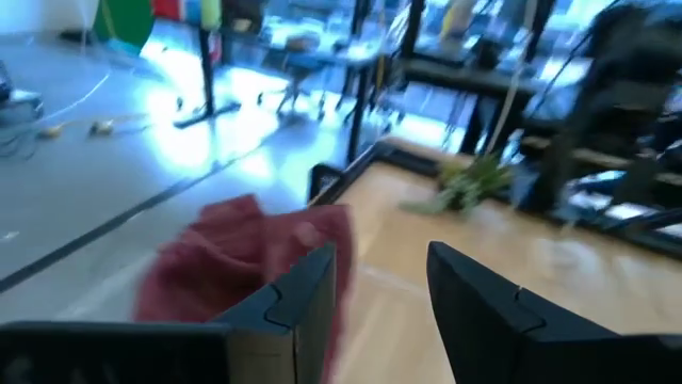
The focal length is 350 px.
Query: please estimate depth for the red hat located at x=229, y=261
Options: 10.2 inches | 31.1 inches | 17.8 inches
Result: 10.2 inches
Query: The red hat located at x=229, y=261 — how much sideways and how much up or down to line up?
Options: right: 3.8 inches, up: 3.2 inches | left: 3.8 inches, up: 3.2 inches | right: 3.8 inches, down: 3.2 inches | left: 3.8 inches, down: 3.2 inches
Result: left: 3.8 inches, down: 3.2 inches
